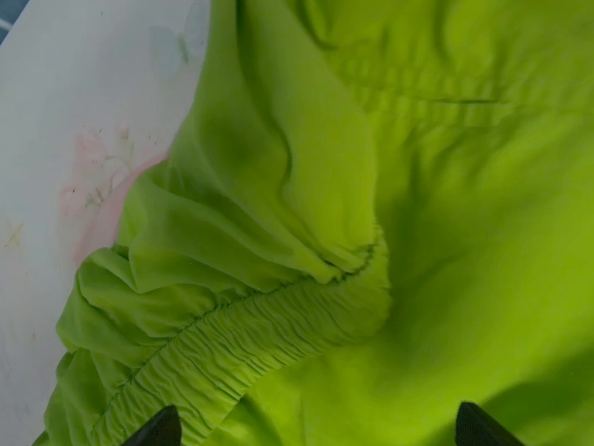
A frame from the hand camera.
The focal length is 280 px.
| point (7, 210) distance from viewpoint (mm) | 241 |
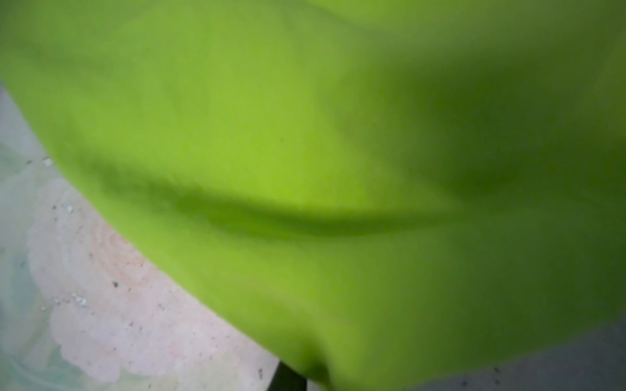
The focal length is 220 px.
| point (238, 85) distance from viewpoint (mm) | 99 |
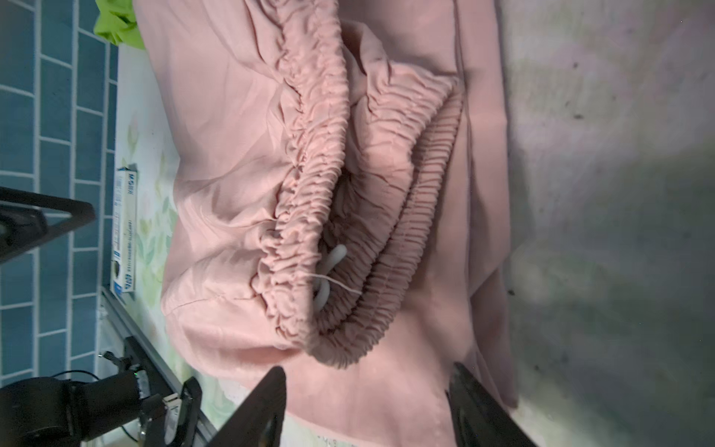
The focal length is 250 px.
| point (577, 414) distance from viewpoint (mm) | 96 |
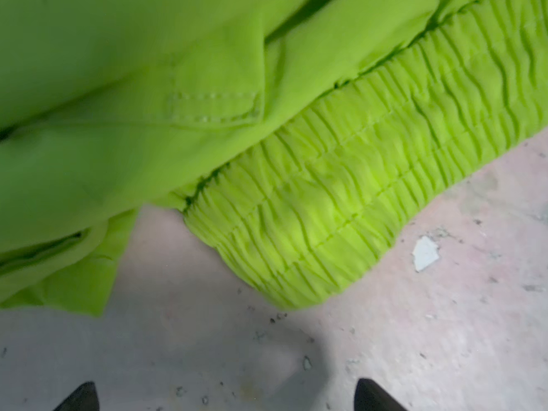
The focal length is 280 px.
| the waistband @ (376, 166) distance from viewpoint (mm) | 99 |
